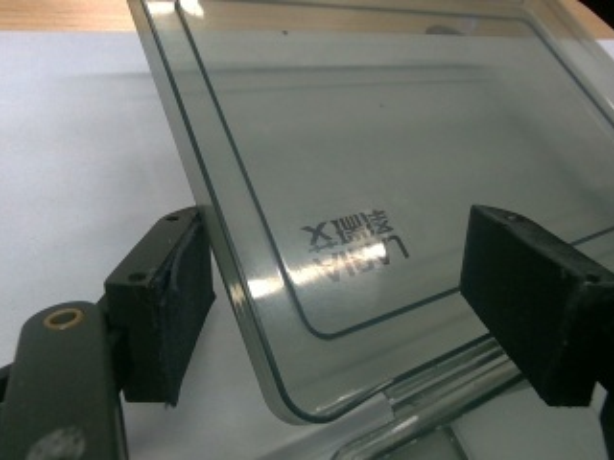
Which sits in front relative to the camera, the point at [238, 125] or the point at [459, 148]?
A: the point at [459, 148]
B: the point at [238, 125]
B
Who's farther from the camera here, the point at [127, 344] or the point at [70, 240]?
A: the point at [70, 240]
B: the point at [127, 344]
A
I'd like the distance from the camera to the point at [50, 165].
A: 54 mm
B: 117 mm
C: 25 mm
B
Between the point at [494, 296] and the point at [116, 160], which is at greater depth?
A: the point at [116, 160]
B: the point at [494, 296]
A
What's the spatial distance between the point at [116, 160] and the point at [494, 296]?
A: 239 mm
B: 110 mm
B
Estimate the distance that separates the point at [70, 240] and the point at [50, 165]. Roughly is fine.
26 mm
